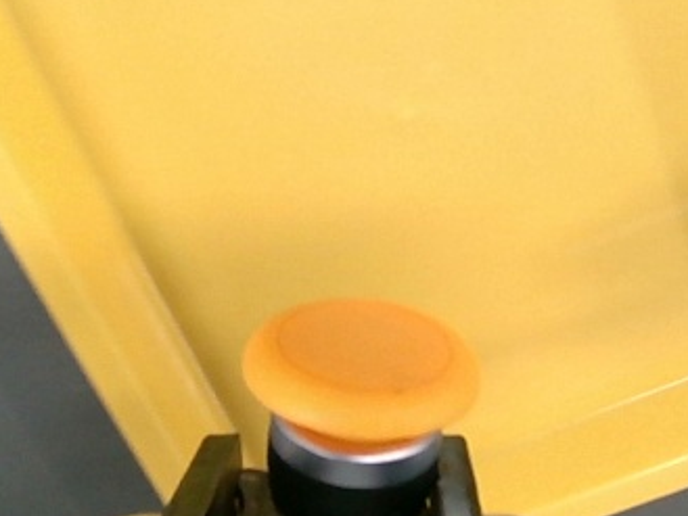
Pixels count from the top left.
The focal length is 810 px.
**Between pixel x=624, y=387 and the orange cap at x=360, y=366, what's closest to the camera?**
The orange cap at x=360, y=366

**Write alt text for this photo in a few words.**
Orange-topped object in front of yellow surface

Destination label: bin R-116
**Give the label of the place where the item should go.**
Bin R-116

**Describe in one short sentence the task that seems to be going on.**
A gripper seems to be picking up or placing an object at a yellow tray or bin.

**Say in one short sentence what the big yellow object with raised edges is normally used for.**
It looks like a tray or bin, normally used for holding or carrying things.

